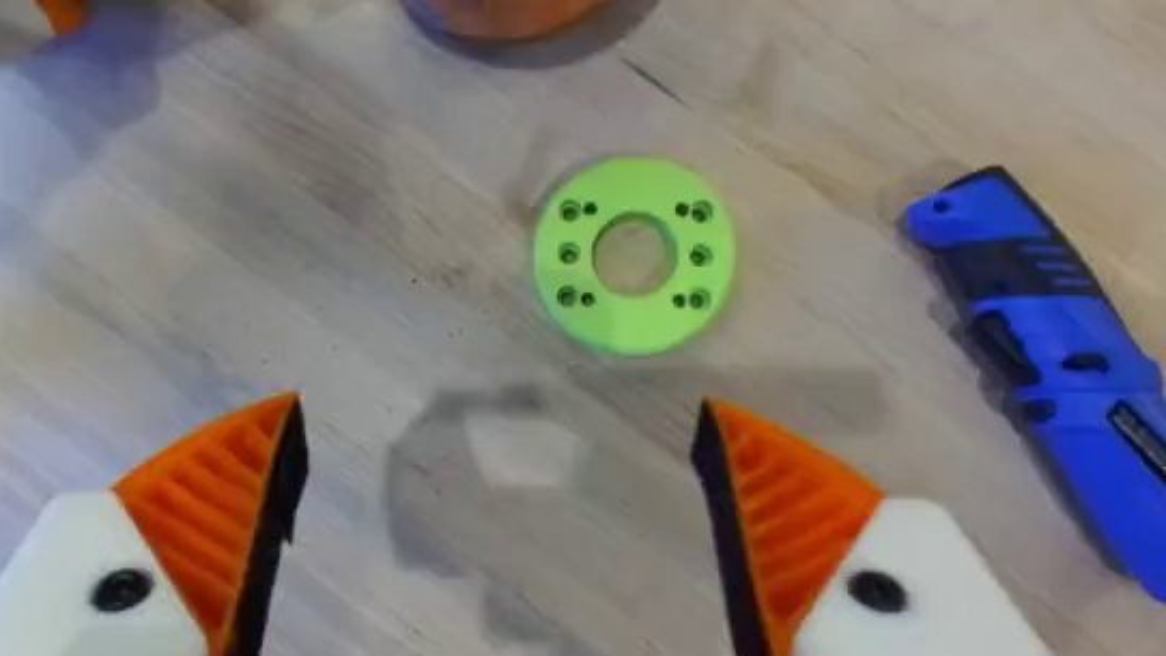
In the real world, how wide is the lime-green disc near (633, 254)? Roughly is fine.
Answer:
9 centimetres
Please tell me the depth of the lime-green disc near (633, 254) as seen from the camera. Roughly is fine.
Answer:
36 centimetres
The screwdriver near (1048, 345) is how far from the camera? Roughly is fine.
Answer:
32 centimetres
